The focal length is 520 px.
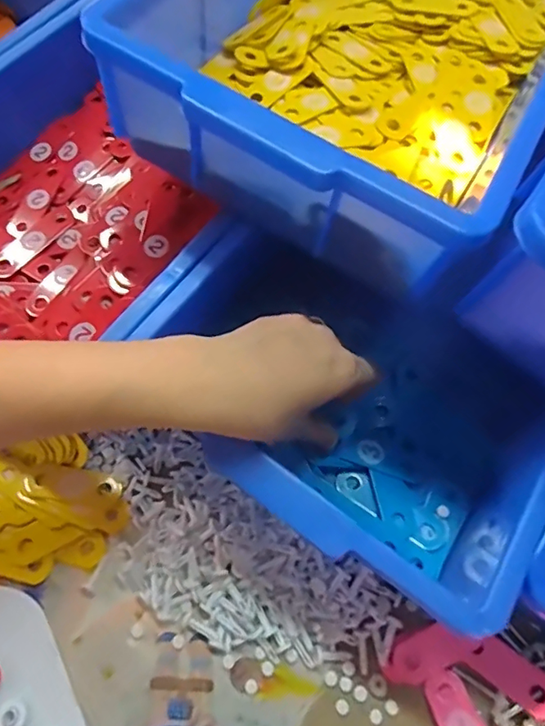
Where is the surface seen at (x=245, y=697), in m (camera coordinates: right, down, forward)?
(-0.017, 0.196, 0.322)

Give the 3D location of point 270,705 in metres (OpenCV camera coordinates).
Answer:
(-0.002, 0.200, 0.323)

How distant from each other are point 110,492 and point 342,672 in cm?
18.4

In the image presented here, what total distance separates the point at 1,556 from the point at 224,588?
0.479 feet

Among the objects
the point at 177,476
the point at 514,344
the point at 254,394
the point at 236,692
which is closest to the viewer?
the point at 254,394

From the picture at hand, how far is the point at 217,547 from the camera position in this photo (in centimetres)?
33.6

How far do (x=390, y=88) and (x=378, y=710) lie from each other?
0.416m

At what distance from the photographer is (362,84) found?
0.370 m

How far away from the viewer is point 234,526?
342 millimetres

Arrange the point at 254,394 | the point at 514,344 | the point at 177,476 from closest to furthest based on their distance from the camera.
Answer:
the point at 254,394 < the point at 514,344 < the point at 177,476

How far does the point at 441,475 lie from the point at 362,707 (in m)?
0.147

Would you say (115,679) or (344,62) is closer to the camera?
(115,679)

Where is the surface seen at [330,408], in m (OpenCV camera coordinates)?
(0.036, 0.027, 0.334)

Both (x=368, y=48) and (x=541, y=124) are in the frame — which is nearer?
(x=541, y=124)

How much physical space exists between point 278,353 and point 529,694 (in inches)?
9.97

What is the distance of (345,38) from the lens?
394mm

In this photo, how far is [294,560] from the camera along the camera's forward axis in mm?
333

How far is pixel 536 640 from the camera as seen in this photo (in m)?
0.346

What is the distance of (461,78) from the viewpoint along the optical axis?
1.181 feet

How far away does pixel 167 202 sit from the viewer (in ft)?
1.310

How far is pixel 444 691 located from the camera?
33.0cm
